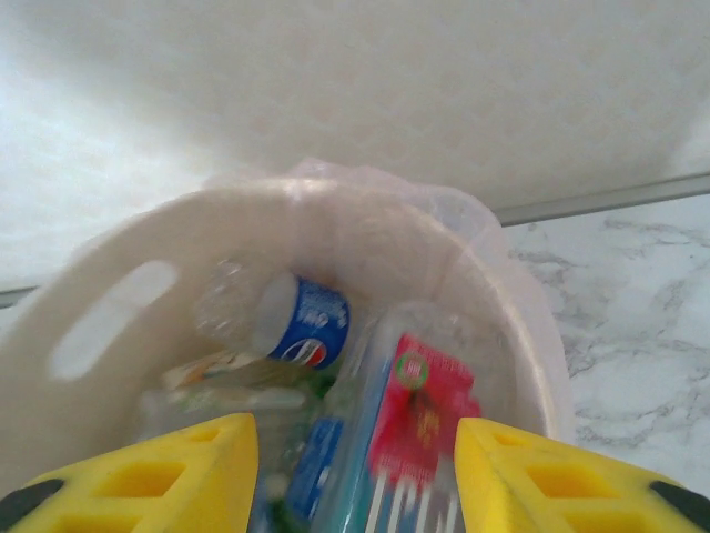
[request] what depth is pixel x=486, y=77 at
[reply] approx. 40.7cm
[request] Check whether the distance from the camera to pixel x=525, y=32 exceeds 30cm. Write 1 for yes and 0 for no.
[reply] 1
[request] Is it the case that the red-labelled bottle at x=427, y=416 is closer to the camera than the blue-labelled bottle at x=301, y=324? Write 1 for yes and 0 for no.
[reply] 1
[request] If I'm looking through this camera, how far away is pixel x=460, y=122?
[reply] approx. 45.1cm
